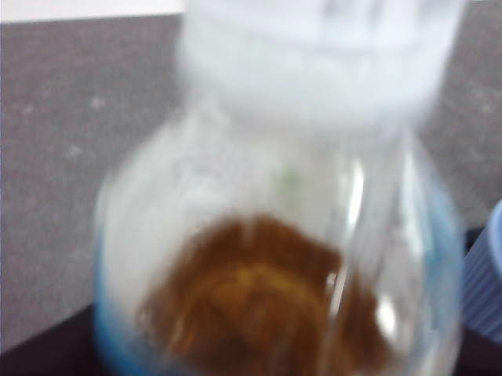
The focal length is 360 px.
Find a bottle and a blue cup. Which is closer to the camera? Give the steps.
Bottle: at (279, 238), depth ~ 29.2 cm
Blue cup: at (481, 299), depth ~ 14.4 cm
Depths: 14.4 < 29.2
Answer: blue cup
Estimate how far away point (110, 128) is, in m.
0.342
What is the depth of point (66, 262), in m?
0.244
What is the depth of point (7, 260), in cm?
24.2
